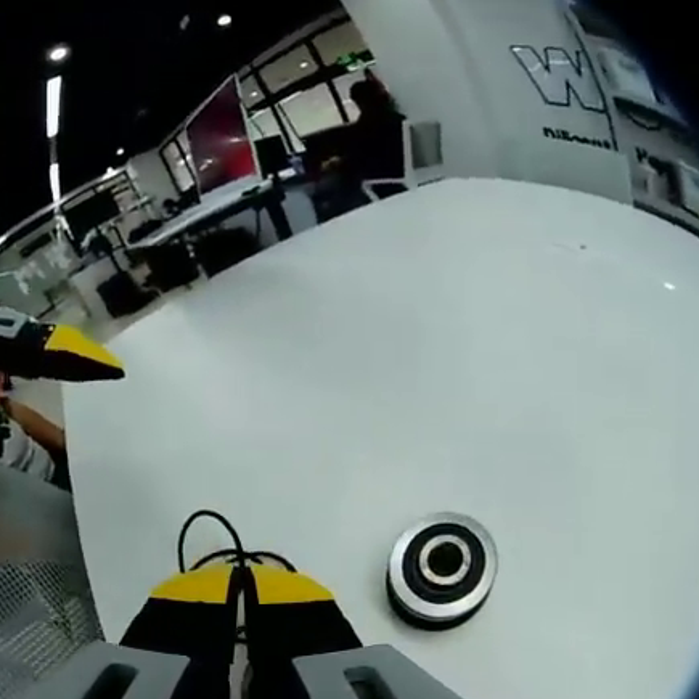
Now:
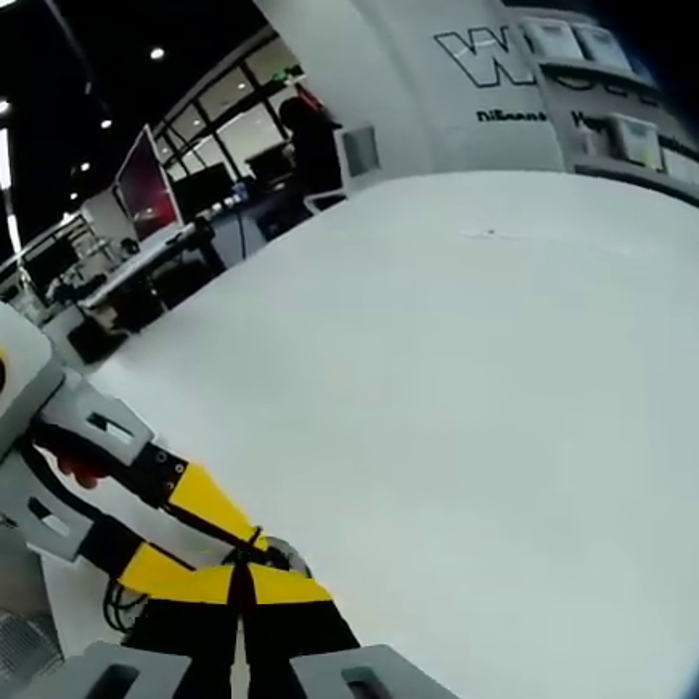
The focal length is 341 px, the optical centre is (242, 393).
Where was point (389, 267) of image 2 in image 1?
[495, 257]
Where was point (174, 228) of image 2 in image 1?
[250, 181]
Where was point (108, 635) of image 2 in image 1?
hidden
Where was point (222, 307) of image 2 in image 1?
[307, 267]
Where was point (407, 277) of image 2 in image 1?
[516, 270]
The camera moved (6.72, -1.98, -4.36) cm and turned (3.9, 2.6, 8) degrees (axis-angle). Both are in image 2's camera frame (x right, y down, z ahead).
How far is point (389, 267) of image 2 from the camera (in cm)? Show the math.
In image 1: (495, 257)
Lens distortion: too large to triangulate
Estimated depth ≈ 31.5 cm
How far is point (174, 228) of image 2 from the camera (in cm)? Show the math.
In image 1: (250, 181)
Lens distortion: too large to triangulate
Estimated depth ≈ 57.2 cm
